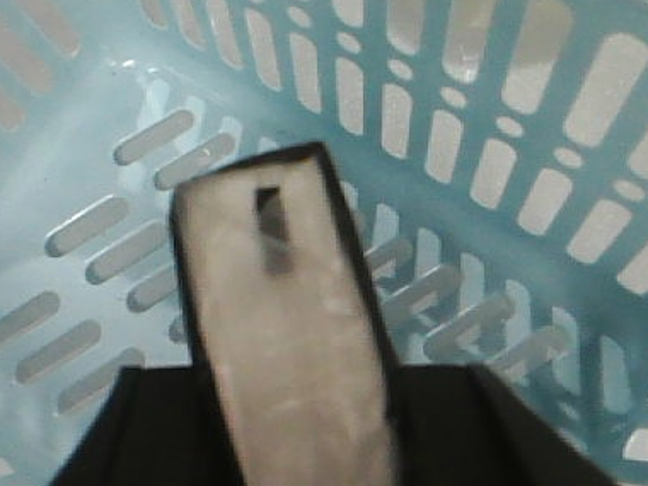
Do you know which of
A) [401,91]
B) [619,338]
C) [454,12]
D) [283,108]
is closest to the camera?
[454,12]

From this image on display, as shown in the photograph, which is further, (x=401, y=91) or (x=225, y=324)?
(x=401, y=91)

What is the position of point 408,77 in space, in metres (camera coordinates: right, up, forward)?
(0.027, 0.052, 0.264)

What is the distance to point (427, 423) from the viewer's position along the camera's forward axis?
0.101 m

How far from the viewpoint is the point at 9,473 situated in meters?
0.328

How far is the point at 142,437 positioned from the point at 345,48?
19.5 cm

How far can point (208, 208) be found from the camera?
4.25 inches

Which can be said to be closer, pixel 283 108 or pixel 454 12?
pixel 454 12

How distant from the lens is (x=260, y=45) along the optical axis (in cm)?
30.5

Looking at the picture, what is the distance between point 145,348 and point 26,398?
5.1 centimetres

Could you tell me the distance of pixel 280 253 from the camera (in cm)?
10.6

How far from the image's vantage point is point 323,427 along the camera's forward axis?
0.330ft

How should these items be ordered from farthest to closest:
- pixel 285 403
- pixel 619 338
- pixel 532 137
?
pixel 619 338, pixel 532 137, pixel 285 403

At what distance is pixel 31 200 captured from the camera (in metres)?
0.353

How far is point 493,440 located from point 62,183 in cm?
29.2

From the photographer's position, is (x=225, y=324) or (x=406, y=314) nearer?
(x=225, y=324)

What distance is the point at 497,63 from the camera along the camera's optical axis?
0.756 feet

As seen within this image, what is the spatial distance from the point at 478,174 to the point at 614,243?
0.049 metres

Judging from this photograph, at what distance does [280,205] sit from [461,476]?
1.55 inches

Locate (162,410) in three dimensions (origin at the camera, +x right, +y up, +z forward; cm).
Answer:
(-2.0, -2.0, 10.3)

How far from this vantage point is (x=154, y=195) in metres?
0.350

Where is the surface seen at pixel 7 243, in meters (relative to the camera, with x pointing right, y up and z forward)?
(-0.133, 0.000, 0.348)
